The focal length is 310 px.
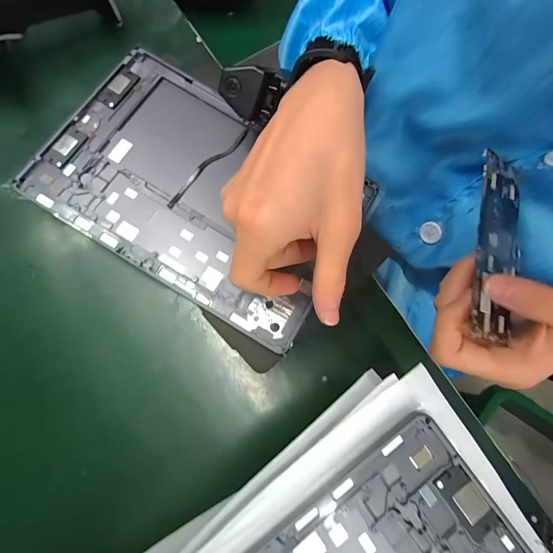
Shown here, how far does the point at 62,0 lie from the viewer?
0.919 ft

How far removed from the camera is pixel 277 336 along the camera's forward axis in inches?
9.68

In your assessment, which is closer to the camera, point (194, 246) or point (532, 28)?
point (532, 28)

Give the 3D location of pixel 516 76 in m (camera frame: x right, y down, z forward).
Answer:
(0.136, -0.113, 0.176)

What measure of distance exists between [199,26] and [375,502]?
74.6cm

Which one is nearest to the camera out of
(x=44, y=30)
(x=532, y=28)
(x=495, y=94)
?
(x=532, y=28)

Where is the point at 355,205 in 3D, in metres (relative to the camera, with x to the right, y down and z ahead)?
(0.046, -0.041, 0.182)

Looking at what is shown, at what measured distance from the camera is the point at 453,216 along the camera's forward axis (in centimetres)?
26.5

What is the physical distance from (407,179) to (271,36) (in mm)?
513

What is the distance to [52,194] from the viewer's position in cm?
25.2

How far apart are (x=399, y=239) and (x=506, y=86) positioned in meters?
0.152

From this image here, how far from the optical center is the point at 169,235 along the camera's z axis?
0.254 metres

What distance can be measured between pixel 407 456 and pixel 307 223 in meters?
0.146

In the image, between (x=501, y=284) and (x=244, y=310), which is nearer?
(x=501, y=284)

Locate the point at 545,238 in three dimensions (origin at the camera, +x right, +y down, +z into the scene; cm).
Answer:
(19.8, -2.8, 22.9)

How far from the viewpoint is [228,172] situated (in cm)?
27.1

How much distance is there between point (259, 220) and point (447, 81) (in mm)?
163

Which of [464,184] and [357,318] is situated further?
[357,318]

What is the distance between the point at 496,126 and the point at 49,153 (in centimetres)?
33.3

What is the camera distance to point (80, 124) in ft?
0.877

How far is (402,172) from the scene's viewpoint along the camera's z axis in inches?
10.88

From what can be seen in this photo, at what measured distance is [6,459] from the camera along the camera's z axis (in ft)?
0.797

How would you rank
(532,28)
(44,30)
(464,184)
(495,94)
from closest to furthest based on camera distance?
(532,28)
(495,94)
(464,184)
(44,30)
